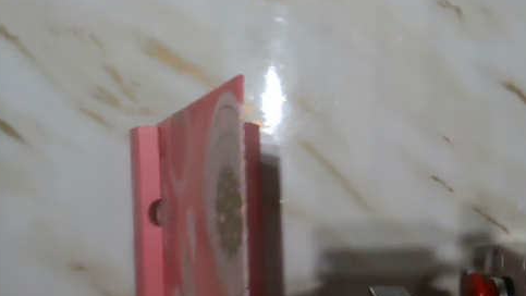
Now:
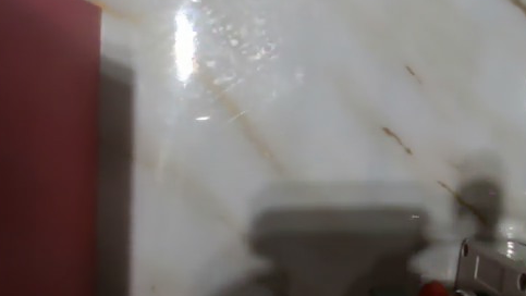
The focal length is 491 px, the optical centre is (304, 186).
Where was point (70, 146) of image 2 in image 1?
[252, 207]
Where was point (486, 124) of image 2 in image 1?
[500, 167]
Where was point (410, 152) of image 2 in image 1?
[451, 190]
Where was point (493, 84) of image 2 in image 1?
[502, 141]
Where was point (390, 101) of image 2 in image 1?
[435, 159]
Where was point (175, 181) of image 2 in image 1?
[307, 221]
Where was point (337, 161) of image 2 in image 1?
[404, 200]
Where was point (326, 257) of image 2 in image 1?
[403, 261]
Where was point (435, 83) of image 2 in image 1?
[463, 145]
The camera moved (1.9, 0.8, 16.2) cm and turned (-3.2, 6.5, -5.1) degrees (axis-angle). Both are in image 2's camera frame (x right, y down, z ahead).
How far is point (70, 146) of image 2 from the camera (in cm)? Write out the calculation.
In image 1: (252, 207)
Lens distortion: small
Without the rotation = (252, 207) rotated by (3.2, -6.5, 5.1) degrees = (194, 172)
Parallax in x = 194 - 70 = 124 px
Pixels from centre = 194 - 304 = -110 px
Depth = (focal length · move right - pixels from centre · move ahead) / parallax = (491 · 1.9 - (-110) · 16.2) / 124 = (932.9 - (-1782)) / 124 = 2714.9 / 124 = 21.9 cm
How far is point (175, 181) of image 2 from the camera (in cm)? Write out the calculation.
In image 1: (307, 221)
Lens distortion: small
Without the rotation = (307, 221) rotated by (3.2, -6.5, 5.1) degrees = (249, 191)
Parallax in x = 249 - 175 = 74 px
Pixels from centre = 249 - 304 = -55 px
Depth = (focal length · move right - pixels from centre · move ahead) / parallax = (491 · 1.9 - (-55) · 16.2) / 74 = (932.9 - (-891)) / 74 = 1823.9 / 74 = 24.6 cm
